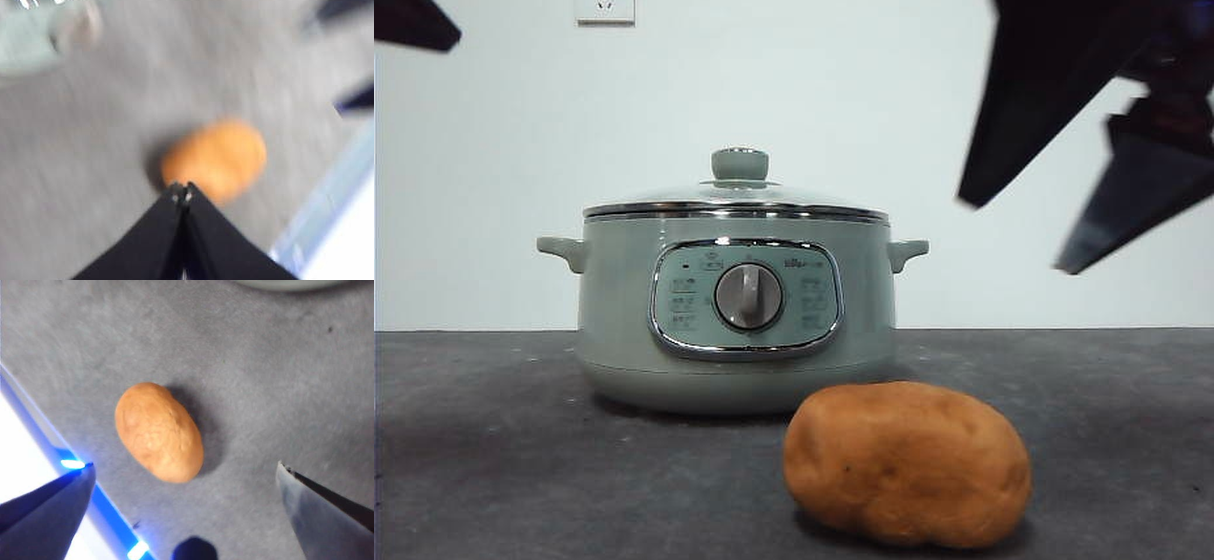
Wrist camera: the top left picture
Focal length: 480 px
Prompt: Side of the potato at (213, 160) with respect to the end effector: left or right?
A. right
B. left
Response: A. right

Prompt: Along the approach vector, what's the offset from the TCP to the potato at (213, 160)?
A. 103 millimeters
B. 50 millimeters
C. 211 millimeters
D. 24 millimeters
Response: C. 211 millimeters

